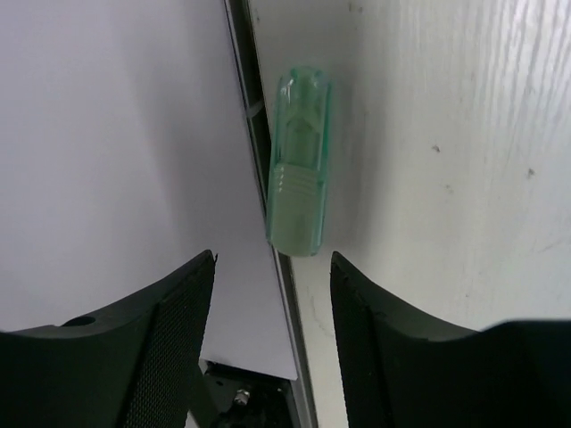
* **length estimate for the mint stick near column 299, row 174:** 83 mm
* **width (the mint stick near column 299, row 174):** 23 mm
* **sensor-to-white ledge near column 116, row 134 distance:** 174 mm
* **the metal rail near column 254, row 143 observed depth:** 157 mm
